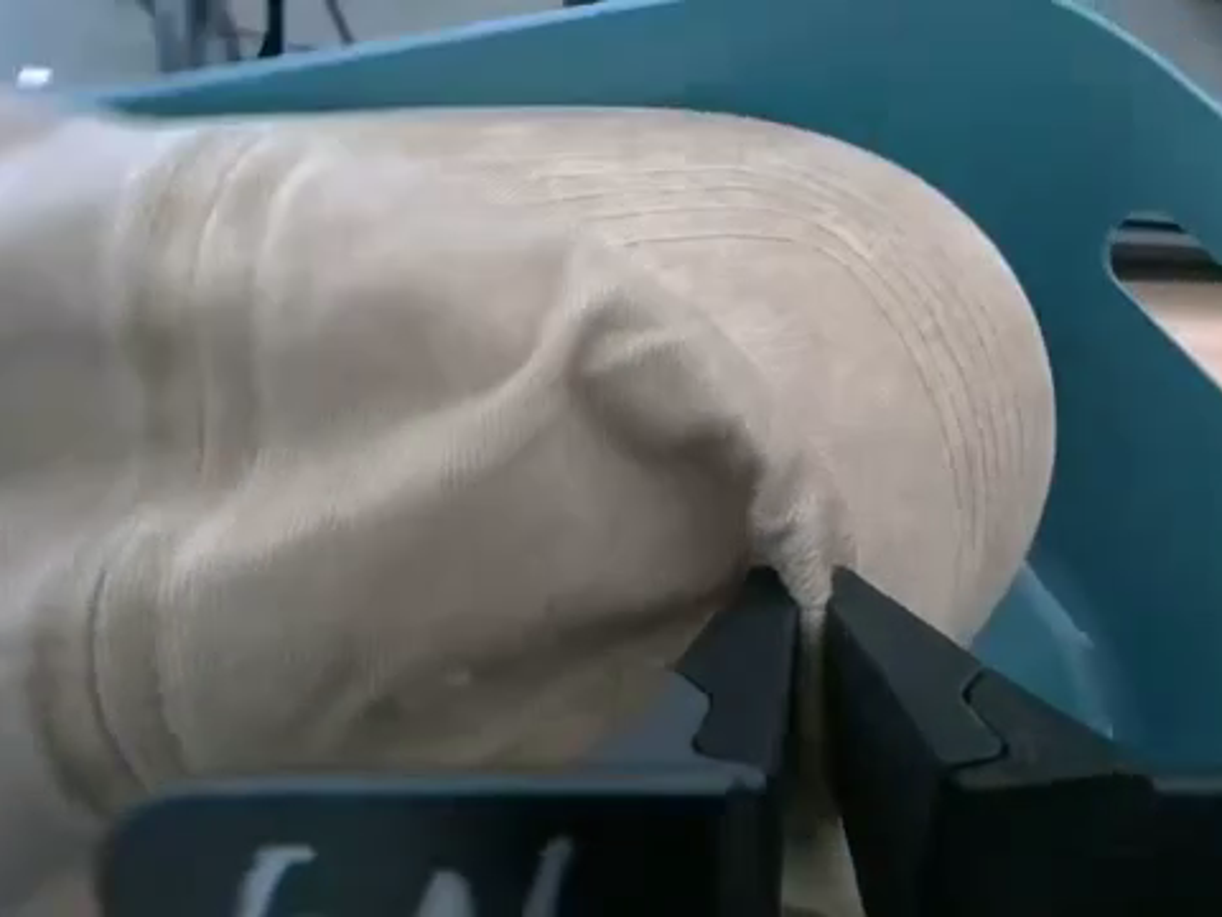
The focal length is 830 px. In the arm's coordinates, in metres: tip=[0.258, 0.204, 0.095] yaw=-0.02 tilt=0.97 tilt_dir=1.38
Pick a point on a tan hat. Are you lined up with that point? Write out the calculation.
Tan hat: pixel (423, 434)
Spot straight below the gripper: (808, 609)
Error right in the image ~ -0.052 m
Error up in the image ~ 0.016 m
Image right, in the arm's axes = (cos(yaw), sin(yaw)) = (cos(-0.02), sin(-0.02)) = (1.000, -0.020)
Image up, in the arm's axes = (-sin(yaw), cos(yaw)) = (0.020, 1.000)
Move = error right * image right + error up * image up = -0.052 * (1.000, -0.020) + 0.016 * (0.020, 1.000) = (-0.052, 0.017) m
Goal = tip + move = (0.258, 0.204) + (-0.052, 0.017) = (0.206, 0.221) m
Distance to move = sqrt((-0.052)**2 + 0.017**2) = 0.055 m
Lined up (within 0.02 m)? 0.055 >= 0.02, so no
